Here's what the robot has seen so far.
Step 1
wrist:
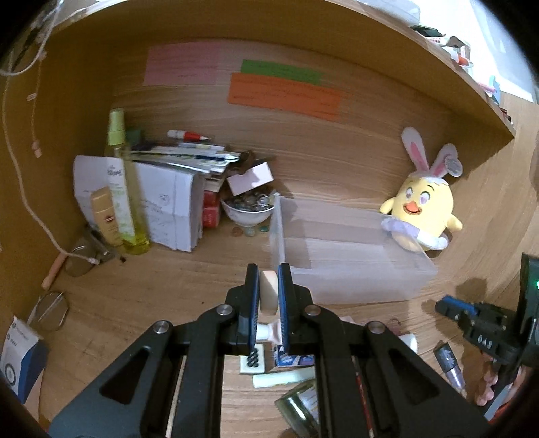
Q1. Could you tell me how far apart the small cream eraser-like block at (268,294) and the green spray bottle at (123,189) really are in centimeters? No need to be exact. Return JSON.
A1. {"result_cm": 24}

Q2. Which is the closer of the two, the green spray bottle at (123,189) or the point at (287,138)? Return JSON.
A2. {"result": "green spray bottle at (123,189)"}

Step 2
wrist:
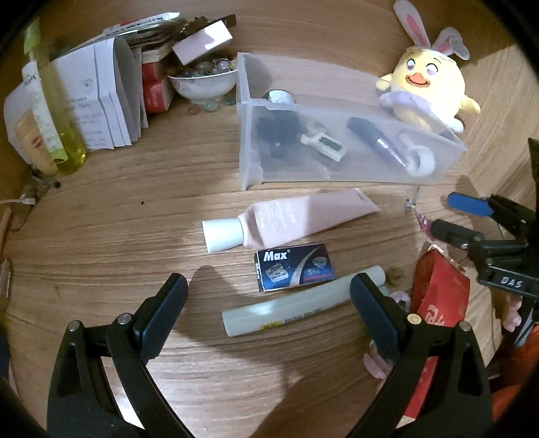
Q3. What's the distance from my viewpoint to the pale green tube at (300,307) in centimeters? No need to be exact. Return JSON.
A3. {"result_cm": 11}

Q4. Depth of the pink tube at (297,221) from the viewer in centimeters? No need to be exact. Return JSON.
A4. {"result_cm": 15}

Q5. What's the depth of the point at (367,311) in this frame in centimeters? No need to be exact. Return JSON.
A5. {"result_cm": 8}

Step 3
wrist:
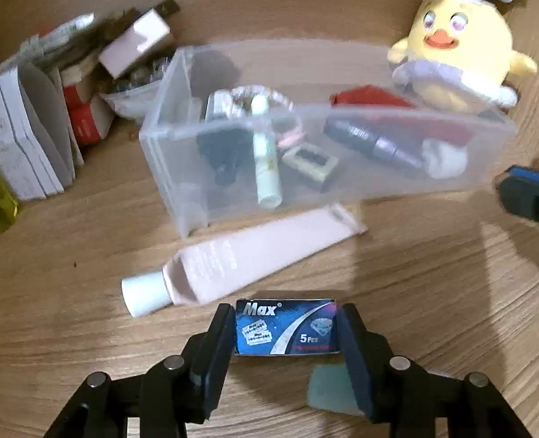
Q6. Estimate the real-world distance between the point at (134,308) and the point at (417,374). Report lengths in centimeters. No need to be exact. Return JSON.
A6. {"result_cm": 13}

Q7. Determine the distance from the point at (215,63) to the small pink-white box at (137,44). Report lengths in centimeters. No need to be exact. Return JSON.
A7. {"result_cm": 8}

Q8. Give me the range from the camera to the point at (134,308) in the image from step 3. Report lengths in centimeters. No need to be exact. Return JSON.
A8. {"result_cm": 12}

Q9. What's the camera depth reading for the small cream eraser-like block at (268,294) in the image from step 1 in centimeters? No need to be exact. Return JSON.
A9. {"result_cm": 11}

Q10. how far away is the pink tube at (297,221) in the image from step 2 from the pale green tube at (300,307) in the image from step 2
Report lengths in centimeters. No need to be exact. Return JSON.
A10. {"result_cm": 6}

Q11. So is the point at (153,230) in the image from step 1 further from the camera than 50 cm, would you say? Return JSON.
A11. {"result": false}

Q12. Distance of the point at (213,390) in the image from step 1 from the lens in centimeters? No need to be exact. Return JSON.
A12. {"result_cm": 4}

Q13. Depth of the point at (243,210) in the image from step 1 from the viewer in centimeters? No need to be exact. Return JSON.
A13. {"result_cm": 34}

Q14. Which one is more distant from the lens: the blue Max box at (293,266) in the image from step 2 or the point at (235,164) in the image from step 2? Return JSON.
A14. {"result": "point at (235,164) in the image from step 2"}

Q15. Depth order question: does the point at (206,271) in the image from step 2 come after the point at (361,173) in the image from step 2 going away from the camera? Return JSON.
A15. {"result": false}

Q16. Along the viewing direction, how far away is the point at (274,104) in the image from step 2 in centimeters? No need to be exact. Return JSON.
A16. {"result_cm": 11}

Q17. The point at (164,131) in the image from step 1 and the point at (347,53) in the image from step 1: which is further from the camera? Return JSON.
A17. {"result": "point at (164,131) in the image from step 1"}

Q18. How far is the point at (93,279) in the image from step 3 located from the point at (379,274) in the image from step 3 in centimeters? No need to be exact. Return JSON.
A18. {"result_cm": 18}

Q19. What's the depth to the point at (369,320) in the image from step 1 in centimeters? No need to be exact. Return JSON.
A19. {"result_cm": 25}

